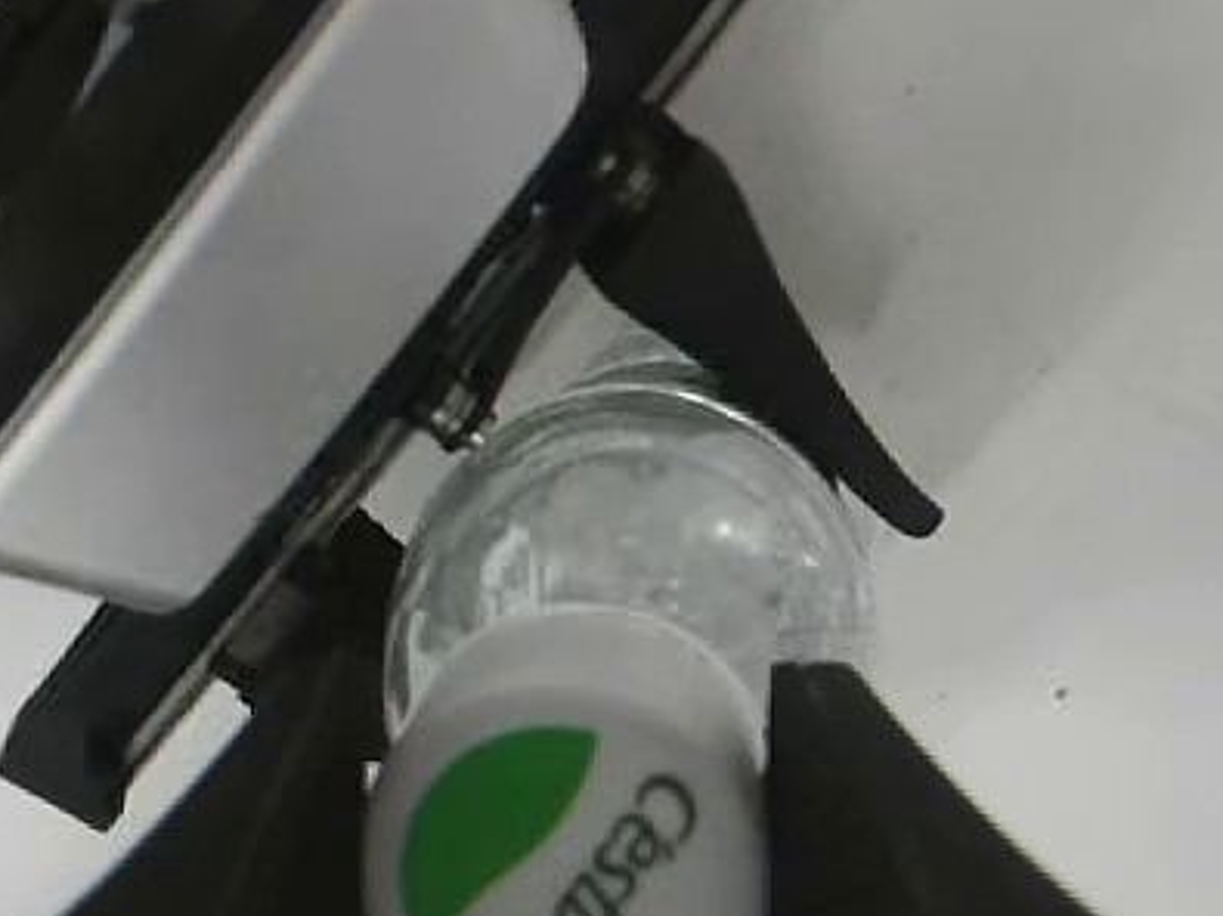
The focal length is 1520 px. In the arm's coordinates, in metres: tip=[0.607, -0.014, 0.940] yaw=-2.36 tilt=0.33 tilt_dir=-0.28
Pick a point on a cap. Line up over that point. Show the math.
Cap: pixel (565, 880)
Where the gripper would land: (572, 778)
Error right in the picture: about 0.002 m
Error up in the picture: about -0.001 m
Picture right, in the arm's axes = (cos(yaw), sin(yaw)) = (cos(-2.36), sin(-2.36)) = (-0.710, -0.704)
Picture up, in the arm's axes = (-sin(yaw), cos(yaw)) = (0.704, -0.710)
Move = error right * picture right + error up * picture up = 0.002 * (-0.710, -0.704) + (-0.001) * (0.704, -0.710) = (-0.002, -0.001) m
Goal = tip + move = (0.607, -0.014) + (-0.002, -0.001) = (0.605, -0.015) m
Distance to move = sqrt((-0.002)^2 + (-0.001)^2) = 0.002 m
Lined up already (within 0.02 m)? 0.002 < 0.02, so yes
